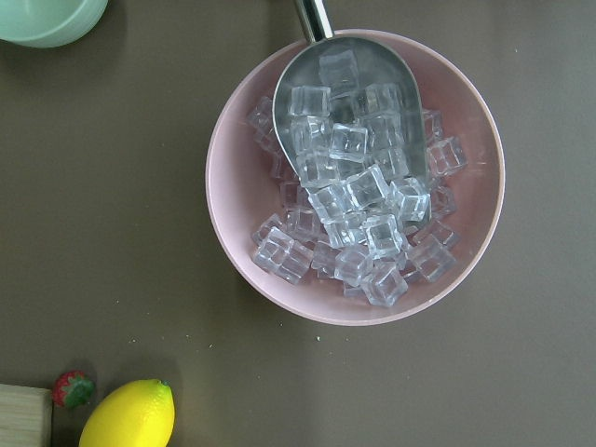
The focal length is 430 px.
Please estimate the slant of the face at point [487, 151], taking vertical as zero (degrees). 11
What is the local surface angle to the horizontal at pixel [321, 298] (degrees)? 76
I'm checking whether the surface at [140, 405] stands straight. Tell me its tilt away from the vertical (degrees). 48
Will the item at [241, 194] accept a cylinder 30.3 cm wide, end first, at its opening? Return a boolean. False
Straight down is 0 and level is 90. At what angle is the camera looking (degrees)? 6
